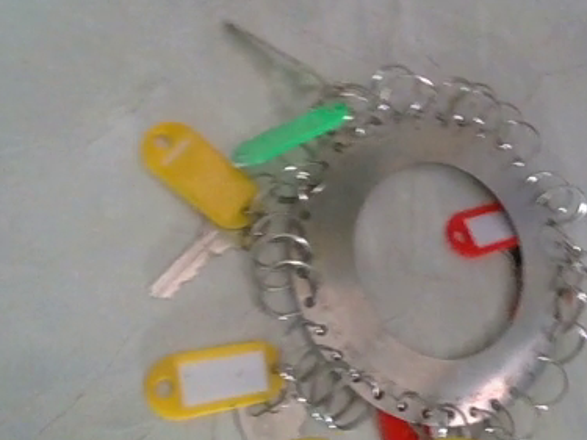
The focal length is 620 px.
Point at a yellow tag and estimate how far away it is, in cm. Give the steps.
Location: (194, 171)
Edges: (149, 132), (244, 211)
Size in pixels = √((244 - 149)² + (211 - 132)²) = 124 px
Actual size ≈ 4.4 cm
Depth = focal length × actual size / size in pixels = 620 × 4.4 / 124 = 22.0 cm
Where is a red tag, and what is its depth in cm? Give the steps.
Location: (481, 230)
Edges: (473, 208), (486, 253)
Size in pixels = √((486 - 473)² + (253 - 208)²) = 47 px
Actual size ≈ 2.2 cm
Depth = focal length × actual size / size in pixels = 620 × 2.2 / 47 = 29.0 cm
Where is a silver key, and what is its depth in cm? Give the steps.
Location: (213, 241)
Edges: (150, 292), (226, 231)
Size in pixels = √((226 - 150)² + (292 - 231)²) = 97 px
Actual size ≈ 3.4 cm
Depth = focal length × actual size / size in pixels = 620 × 3.4 / 97 = 21.7 cm
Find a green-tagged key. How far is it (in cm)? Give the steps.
Location: (324, 118)
Edges: (233, 162), (346, 108)
Size in pixels = √((346 - 233)² + (162 - 108)²) = 125 px
Actual size ≈ 5.0 cm
Depth = focal length × actual size / size in pixels = 620 × 5.0 / 125 = 24.8 cm
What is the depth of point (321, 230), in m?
0.246
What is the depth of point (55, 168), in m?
0.204
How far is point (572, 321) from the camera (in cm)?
30.2
